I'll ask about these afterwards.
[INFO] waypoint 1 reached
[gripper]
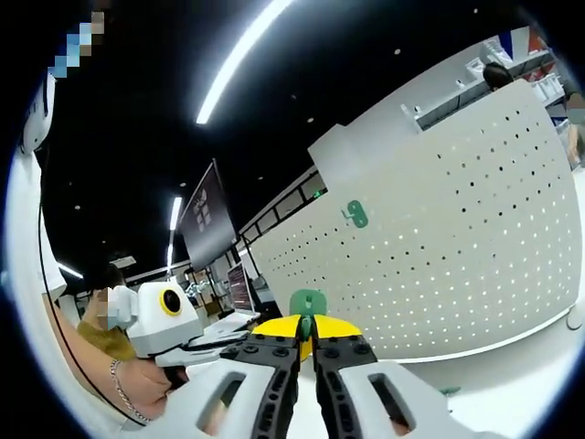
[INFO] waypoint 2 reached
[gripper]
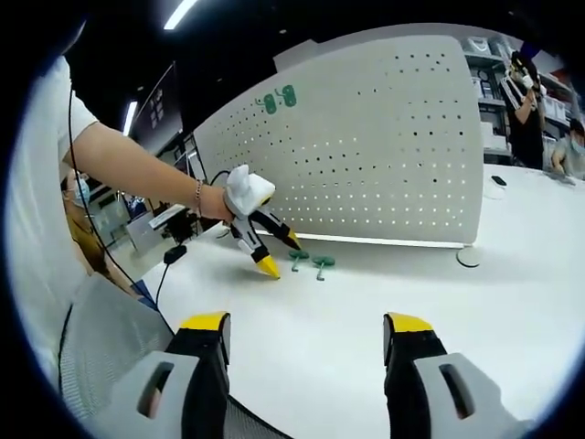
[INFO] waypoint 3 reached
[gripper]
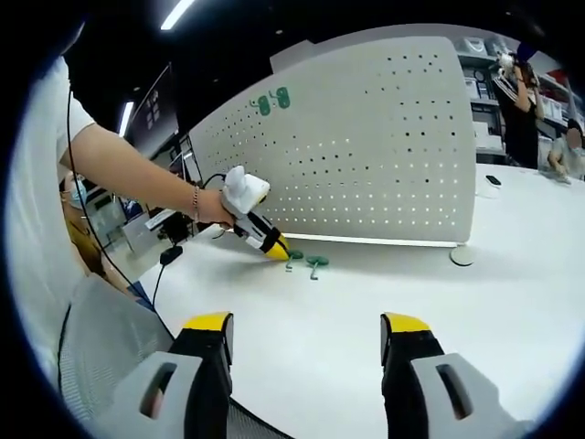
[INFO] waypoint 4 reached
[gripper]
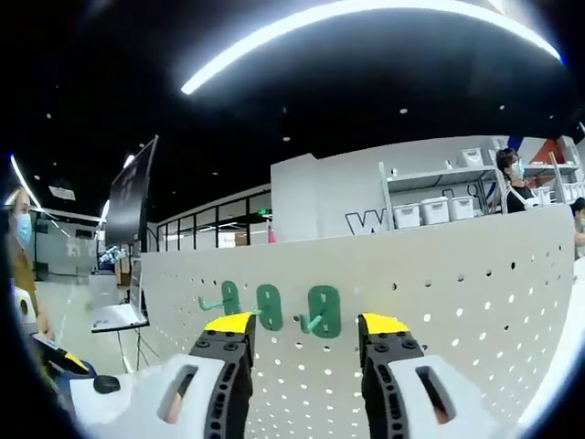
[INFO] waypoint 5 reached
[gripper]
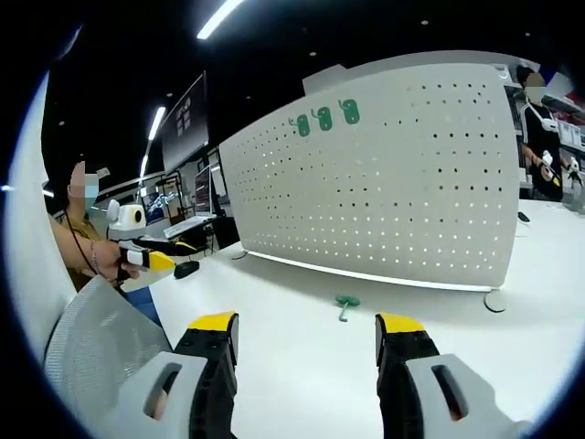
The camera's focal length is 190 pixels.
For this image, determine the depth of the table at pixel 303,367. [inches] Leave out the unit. 7.9
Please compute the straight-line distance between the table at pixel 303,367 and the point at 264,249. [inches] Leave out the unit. 15.4
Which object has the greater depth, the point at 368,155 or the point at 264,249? point at 264,249
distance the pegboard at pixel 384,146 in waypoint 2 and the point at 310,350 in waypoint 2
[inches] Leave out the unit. 12.4
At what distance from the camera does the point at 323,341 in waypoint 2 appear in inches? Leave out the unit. 8.3
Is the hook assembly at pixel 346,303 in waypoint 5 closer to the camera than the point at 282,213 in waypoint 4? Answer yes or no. Yes.
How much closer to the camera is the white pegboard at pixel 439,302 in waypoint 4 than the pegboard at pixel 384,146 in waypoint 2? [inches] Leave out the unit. 6.8
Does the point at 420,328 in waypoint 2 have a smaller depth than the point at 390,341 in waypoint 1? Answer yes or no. Yes.
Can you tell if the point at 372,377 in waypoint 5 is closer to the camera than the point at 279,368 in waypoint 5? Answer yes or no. Yes.
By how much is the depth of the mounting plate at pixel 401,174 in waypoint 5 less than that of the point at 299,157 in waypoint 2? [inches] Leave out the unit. 4.1
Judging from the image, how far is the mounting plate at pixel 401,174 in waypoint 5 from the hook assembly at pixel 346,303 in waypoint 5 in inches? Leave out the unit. 9.0
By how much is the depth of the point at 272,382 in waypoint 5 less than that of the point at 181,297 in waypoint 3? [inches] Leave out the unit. 6.6
